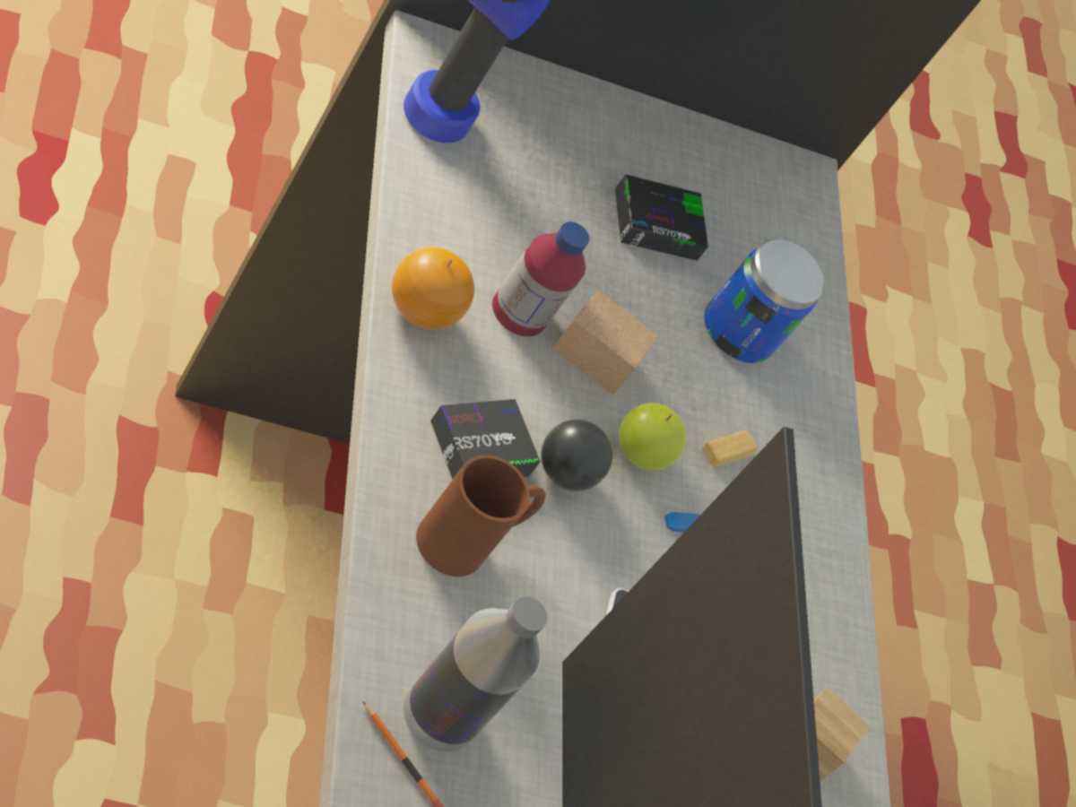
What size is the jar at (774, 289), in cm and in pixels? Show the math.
Physical size ≈ 13.0 cm
Opposite edges: (722, 351), (806, 251)
Size in the image = √((806 − 722)² + (351 − 251)²) = 131 px
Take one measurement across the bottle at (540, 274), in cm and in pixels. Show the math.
Physical size ≈ 5.7 cm
Opposite edges: (519, 260), (568, 294)
Size in the image = √((568 − 519)² + (294 − 260)²) = 60 px
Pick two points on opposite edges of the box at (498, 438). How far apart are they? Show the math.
Physical size ≈ 8.6 cm
Opposite edges: (440, 444), (530, 436)
Size in the image = √((530 − 440)² + (444 − 436)²) = 90 px
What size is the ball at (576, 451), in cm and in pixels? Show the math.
Physical size ≈ 6.6 cm
Opposite edges: (576, 419), (576, 490)
Size in the image = 490 − 419 = 71 px
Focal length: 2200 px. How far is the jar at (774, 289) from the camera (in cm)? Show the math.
Distance from the camera = focal length × physical size ÷ size in the image = 2200 × 13.0 ÷ 131 = 218.3 cm
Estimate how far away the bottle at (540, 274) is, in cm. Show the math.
Distance from the camera = focal length × physical size ÷ size in the image = 2200 × 5.7 ÷ 60 = 209.0 cm
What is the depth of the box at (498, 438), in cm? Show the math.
Distance from the camera = focal length × physical size ÷ size in the image = 2200 × 8.6 ÷ 90 = 210.2 cm
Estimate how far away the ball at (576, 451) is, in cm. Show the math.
Distance from the camera = focal length × physical size ÷ size in the image = 2200 × 6.6 ÷ 71 = 204.5 cm
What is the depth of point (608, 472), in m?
2.028
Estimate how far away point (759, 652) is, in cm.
149.7
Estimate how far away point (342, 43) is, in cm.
335.6
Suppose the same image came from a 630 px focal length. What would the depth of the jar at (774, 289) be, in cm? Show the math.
Distance from the camera = focal length × physical size ÷ size in the image = 630 × 13.0 ÷ 131 = 62.5 cm
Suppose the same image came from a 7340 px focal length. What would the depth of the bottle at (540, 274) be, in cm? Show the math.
Distance from the camera = focal length × physical size ÷ size in the image = 7340 × 5.7 ÷ 60 = 697.3 cm
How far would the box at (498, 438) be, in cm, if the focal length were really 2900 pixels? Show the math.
Distance from the camera = focal length × physical size ÷ size in the image = 2900 × 8.6 ÷ 90 = 277.1 cm
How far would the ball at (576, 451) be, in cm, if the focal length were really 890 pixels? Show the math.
Distance from the camera = focal length × physical size ÷ size in the image = 890 × 6.6 ÷ 71 = 82.7 cm
